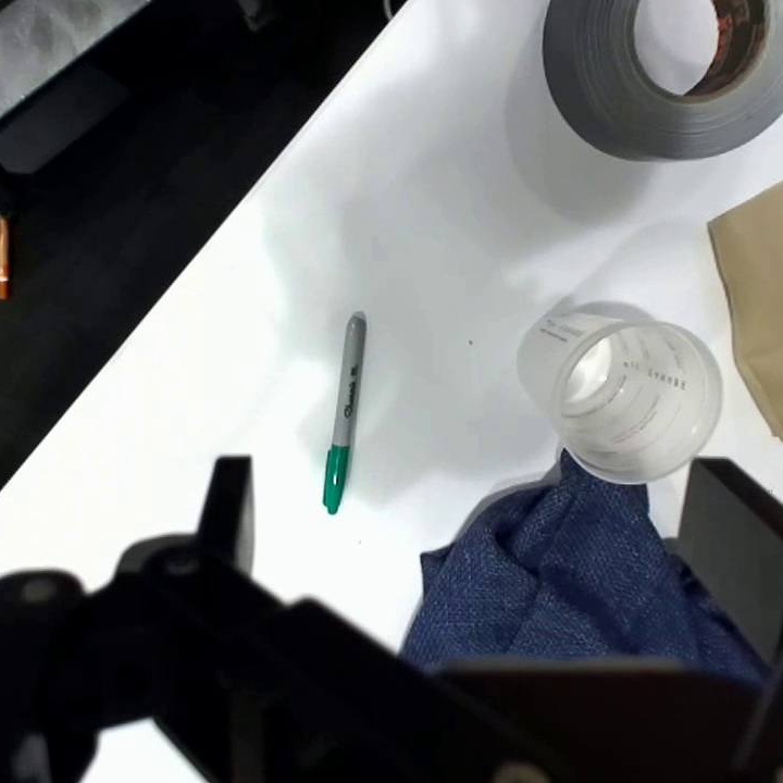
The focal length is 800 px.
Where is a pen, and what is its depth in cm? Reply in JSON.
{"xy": [344, 414], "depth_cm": 52.7}
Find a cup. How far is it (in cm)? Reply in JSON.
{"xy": [618, 392], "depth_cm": 51.9}
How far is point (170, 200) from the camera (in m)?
1.197
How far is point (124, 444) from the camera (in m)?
0.528
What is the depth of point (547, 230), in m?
0.515
